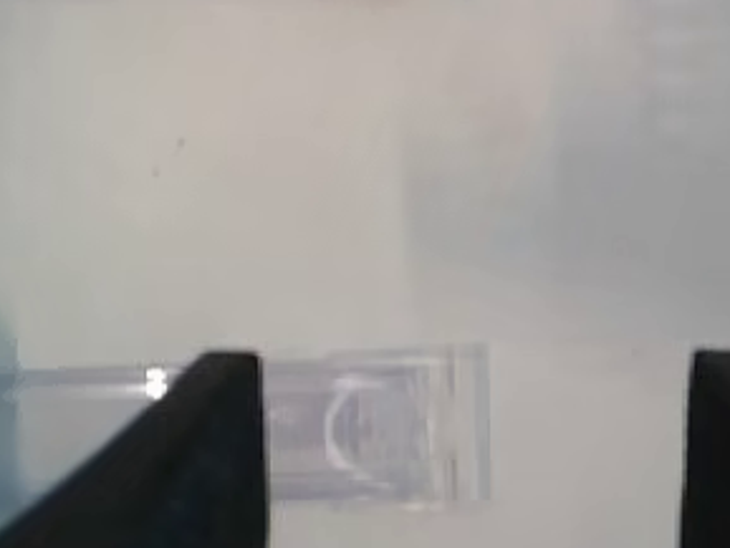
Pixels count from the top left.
farther of the surface at 246,321 and the surface at 703,486 - the surface at 246,321
farther object (the surface at 460,453 | the surface at 145,445) - the surface at 460,453
3D dist the surface at 246,321 to the surface at 703,486 - 20 cm
spatial distance the surface at 410,92 to the surface at 620,203 - 6 cm
the surface at 620,203 range from camera - 29 cm
the surface at 471,79 camera depth - 28 cm
straight-line distance the surface at 471,79 to the surface at 460,453 - 9 cm
